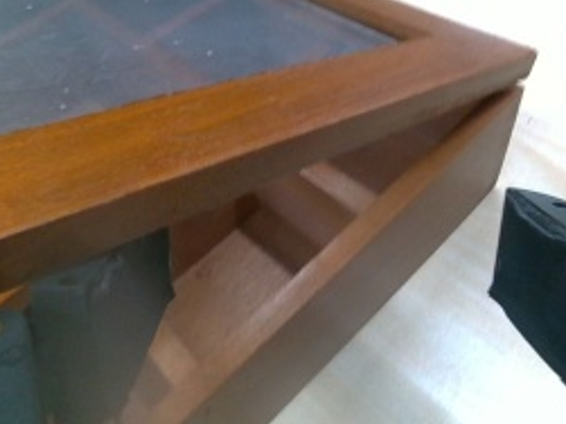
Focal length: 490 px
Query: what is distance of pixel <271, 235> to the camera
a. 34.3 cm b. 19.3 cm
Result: b
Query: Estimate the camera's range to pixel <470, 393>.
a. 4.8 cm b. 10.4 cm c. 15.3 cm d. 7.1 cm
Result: c
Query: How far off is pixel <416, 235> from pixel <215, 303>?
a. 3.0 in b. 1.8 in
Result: a
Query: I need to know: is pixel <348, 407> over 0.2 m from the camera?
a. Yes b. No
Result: b
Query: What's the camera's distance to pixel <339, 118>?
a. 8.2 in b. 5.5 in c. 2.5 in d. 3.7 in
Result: d
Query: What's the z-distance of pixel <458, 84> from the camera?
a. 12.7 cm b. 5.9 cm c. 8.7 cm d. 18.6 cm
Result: a
